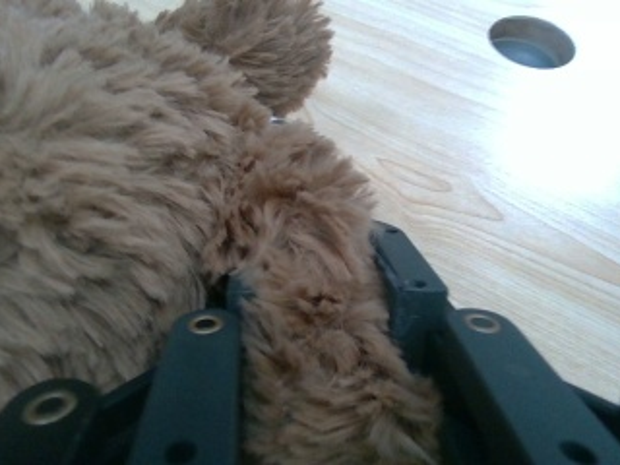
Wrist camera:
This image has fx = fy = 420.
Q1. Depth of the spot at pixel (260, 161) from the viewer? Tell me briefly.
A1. Looks like 3.7 in.

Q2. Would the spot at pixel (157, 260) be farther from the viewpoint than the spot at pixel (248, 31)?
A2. nope

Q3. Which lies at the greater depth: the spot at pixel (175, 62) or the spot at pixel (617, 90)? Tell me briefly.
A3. The spot at pixel (617, 90), I'd say.

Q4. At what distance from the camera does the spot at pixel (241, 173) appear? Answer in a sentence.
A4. That's 3.7 in.

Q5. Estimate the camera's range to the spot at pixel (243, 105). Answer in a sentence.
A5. I'd estimate 4.1 in.

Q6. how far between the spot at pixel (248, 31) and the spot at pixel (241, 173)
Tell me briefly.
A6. Best guess: 2.7 in.

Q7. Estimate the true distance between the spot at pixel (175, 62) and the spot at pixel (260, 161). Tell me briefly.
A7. Close to 1.3 in.

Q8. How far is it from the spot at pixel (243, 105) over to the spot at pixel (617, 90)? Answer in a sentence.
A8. They're about 9.4 in apart.

